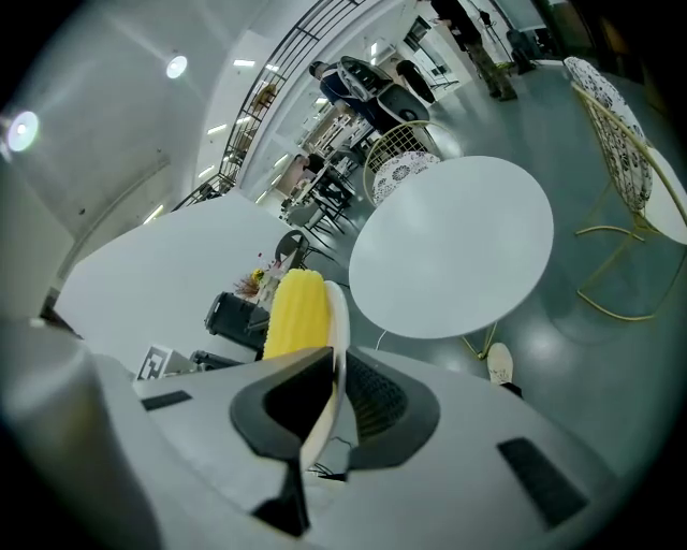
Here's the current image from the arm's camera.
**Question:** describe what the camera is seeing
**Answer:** A gripper holds a pale dish with a yellow, corn-like item near a round white table, with people and furniture in the background of a large indoor space.

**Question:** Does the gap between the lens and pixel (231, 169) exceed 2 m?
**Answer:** yes

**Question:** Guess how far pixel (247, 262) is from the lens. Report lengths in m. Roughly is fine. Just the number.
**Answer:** 2.7

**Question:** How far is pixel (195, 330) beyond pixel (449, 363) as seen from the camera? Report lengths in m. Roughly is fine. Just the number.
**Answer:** 1.1

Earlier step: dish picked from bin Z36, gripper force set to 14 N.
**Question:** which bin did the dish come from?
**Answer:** Bin Z36

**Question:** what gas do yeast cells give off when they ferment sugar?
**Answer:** Carbon dioxide

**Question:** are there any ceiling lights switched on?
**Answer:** Yes, several are on

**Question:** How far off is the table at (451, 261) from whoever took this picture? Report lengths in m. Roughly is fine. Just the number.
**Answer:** 0.3

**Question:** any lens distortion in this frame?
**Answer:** Yes, strong fisheye with dark corners

